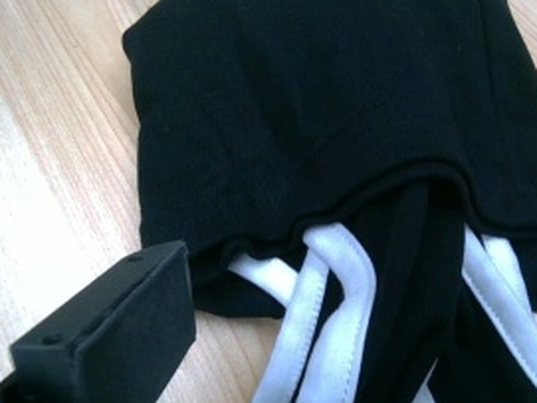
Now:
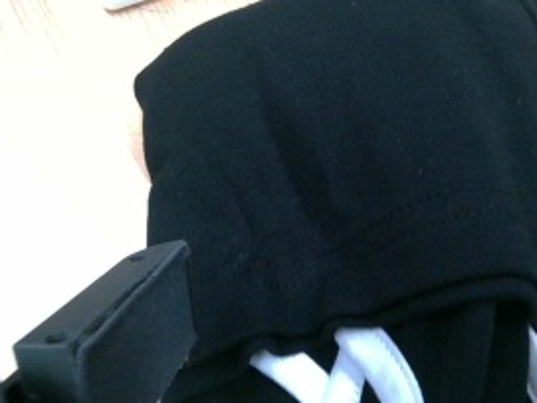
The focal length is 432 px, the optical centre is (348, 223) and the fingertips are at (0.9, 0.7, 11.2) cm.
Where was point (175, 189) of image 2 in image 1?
[162, 126]
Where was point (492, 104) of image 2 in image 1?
[434, 45]
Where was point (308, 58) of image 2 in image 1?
[275, 9]
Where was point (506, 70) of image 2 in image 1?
[446, 19]
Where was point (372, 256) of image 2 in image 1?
[331, 163]
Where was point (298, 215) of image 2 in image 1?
[269, 145]
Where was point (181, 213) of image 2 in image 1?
[168, 146]
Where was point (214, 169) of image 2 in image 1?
[196, 107]
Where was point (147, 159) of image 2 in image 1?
[136, 103]
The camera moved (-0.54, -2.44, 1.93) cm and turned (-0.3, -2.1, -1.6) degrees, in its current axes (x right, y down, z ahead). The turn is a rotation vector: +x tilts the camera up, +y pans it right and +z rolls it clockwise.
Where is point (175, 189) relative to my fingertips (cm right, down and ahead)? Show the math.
In image 1: (162, 126)
Lens distortion: small
With the camera's turn undone = (162, 126) rotated by (0.3, 2.1, 1.6) degrees = (183, 120)
Shift in y = 120 - 189 = -69 px
Pixels from centre = 120 - 223 = -103 px
Depth = (focal length * move down - pixels from centre * move ahead) / shift = (432 * (-2.44) - (-103) * 1.93) / (-69) = (-1054.08 - (-198.79)) / (-69) = -855.29 / (-69) = 12.4 cm
Right of the camera = (x - centre x) * depth / focal length = (175 - 348) * 12.4 / 432 = -5.0 cm
Down from the camera = (y - centre y) * depth / focal length = (189 - 223) * 12.4 / 432 = -1.0 cm
Offset = (right, down, depth) - fingertips = (-5.0, -1.0, 12.4) - (0.9, 0.7, 11.2) = (-5.9, -1.7, 1.2) cm
Between the fingers? no
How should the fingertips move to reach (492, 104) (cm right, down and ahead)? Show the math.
In image 1: (434, 45)
Lens distortion: small
With the camera's turn undone = (434, 45) rotated by (0.3, 2.1, 1.6) degrees = (456, 44)
Shift in y = 44 - 104 = -60 px
Pixels from centre = 44 - 223 = -179 px
Depth = (focal length * move down - pixels from centre * move ahead) / shift = (432 * (-2.44) - (-179) * 1.93) / (-60) = (-1054.08 - (-345.47)) / (-60) = -708.61 / (-60) = 11.8 cm
Right of the camera = (x - centre x) * depth / focal length = (492 - 348) * 11.8 / 432 = 3.9 cm
Down from the camera = (y - centre y) * depth / focal length = (104 - 223) * 11.8 / 432 = -3.3 cm
Offset = (right, down, depth) - fingertips = (3.9, -3.3, 11.8) - (0.9, 0.7, 11.2) = (3.0, -4.0, 0.6) cm
Between the fingers? no
